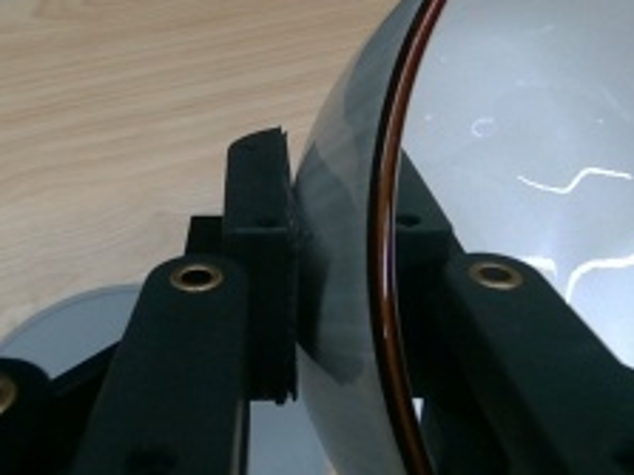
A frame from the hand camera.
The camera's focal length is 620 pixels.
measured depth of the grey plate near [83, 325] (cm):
27.6
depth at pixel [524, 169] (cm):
16.6
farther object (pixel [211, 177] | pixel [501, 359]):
pixel [211, 177]
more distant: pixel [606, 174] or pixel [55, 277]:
pixel [55, 277]
